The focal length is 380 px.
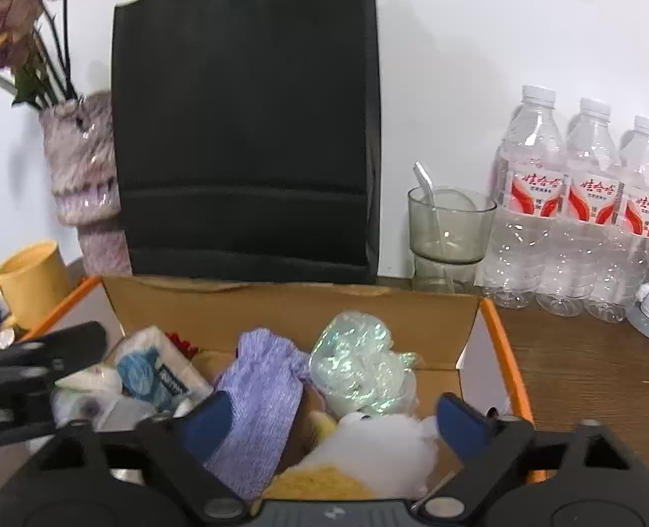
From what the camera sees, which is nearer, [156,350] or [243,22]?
[156,350]

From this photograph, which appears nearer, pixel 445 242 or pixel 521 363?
pixel 521 363

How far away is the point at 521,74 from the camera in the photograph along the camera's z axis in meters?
0.304

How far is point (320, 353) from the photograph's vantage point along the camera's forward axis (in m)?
0.244

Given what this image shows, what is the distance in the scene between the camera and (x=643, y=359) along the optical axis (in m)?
0.270

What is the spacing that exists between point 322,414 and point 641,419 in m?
0.265

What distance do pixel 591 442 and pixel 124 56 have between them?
415mm

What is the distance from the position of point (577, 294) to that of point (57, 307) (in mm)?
509

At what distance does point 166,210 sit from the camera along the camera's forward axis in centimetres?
34.1

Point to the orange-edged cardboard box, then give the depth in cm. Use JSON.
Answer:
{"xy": [502, 343], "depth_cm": 19.8}

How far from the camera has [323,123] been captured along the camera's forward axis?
0.268m

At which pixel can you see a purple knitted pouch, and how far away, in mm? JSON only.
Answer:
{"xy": [264, 389], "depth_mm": 223}

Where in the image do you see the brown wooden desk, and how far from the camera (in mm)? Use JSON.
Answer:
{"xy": [639, 399], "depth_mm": 226}

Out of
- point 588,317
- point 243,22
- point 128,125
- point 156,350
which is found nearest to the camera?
point 156,350

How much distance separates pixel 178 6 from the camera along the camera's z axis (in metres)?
0.258

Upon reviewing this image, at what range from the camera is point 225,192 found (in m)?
0.319

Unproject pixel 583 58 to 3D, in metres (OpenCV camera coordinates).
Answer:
(0.256, -0.218, 0.272)

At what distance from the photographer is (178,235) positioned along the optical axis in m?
0.350

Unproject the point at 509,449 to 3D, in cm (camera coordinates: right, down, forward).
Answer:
(4.1, 4.0, 6.8)

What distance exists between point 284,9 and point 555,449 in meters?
0.307
